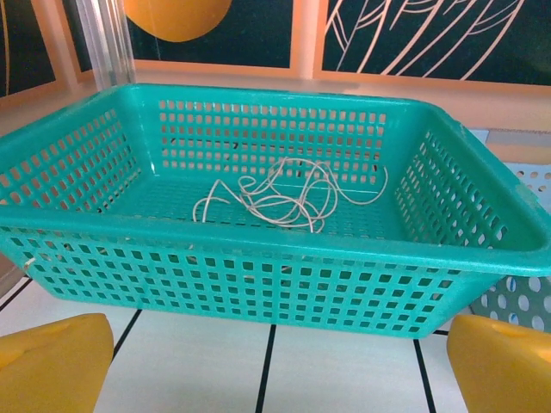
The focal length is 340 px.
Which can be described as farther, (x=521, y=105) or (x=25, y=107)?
(x=521, y=105)

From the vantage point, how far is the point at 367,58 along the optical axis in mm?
426

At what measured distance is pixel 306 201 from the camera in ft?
1.189

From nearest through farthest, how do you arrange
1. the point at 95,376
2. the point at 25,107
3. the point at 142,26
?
the point at 95,376 < the point at 25,107 < the point at 142,26

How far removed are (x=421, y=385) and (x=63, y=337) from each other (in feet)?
0.678

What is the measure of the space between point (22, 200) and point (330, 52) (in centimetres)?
36.7

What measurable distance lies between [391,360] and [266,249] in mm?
130

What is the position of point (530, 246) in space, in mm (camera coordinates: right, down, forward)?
(131, 19, 172)

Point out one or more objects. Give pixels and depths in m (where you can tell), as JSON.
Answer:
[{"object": "white cable", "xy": [284, 198]}, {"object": "teal basket", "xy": [259, 234], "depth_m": 0.159}]

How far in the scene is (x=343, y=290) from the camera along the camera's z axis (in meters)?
0.195

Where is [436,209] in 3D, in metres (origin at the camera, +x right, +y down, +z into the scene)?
(0.135, 0.001, 0.280)

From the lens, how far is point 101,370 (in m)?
0.090

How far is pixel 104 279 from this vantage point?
0.218 meters

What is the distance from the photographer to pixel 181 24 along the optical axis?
1.428 ft

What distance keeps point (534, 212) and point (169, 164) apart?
34.8 centimetres

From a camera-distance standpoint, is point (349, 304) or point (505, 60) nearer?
point (349, 304)

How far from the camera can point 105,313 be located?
9.63 inches

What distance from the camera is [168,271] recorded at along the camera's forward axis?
0.200 metres
